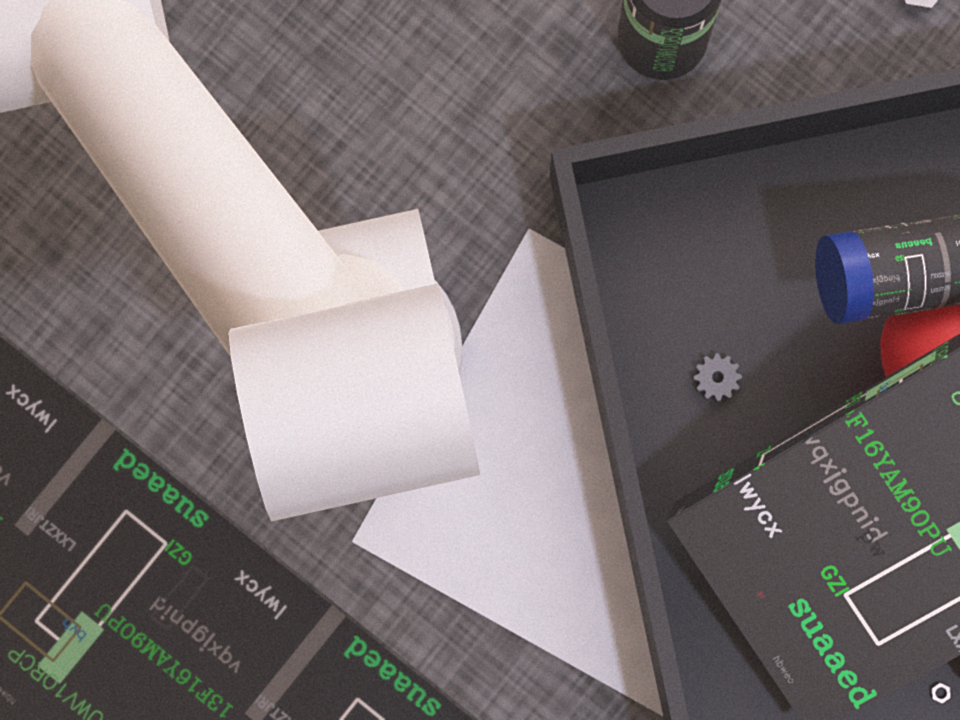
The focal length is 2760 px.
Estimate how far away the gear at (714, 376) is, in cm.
159.8
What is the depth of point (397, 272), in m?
1.373
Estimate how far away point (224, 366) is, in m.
1.594
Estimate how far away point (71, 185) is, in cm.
160.8
